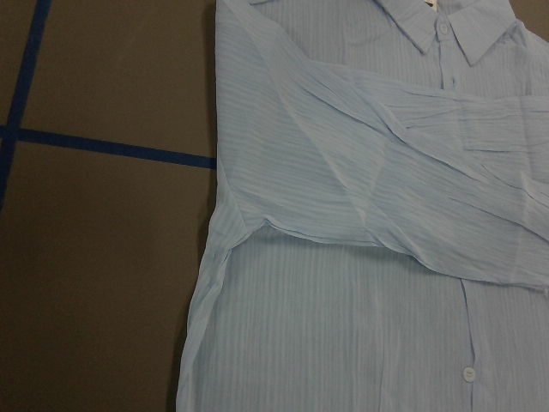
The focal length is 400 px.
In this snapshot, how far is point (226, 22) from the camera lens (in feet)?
1.19

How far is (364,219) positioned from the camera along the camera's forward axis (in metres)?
0.36

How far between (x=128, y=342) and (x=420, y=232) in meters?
0.27

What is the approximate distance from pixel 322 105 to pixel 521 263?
25.8cm

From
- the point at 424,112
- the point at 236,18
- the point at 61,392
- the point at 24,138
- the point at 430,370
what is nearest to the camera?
the point at 61,392

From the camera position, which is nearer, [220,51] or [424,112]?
[220,51]

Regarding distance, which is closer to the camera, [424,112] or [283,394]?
[283,394]

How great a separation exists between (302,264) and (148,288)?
0.406 ft

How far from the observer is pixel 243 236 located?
31.5 centimetres

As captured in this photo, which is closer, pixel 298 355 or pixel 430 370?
pixel 298 355

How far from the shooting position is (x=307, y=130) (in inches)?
14.40

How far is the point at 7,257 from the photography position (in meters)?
0.27

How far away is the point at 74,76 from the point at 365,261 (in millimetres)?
287

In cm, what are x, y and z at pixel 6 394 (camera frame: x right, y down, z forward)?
(-17.3, 12.0, 25.4)

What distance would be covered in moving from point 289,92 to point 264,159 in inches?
2.98

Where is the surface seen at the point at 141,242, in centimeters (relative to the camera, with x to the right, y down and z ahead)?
(-10.1, 2.6, 30.2)

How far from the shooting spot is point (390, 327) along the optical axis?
0.34m

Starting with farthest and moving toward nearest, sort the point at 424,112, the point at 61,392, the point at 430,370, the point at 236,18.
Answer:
1. the point at 424,112
2. the point at 236,18
3. the point at 430,370
4. the point at 61,392

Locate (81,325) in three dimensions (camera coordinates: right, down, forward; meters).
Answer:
(-0.134, 0.081, 0.276)

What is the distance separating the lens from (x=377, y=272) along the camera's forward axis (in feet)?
1.17

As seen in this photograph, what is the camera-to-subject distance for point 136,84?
0.33 metres

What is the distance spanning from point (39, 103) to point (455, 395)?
418 millimetres

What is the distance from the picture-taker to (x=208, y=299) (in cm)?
29.9
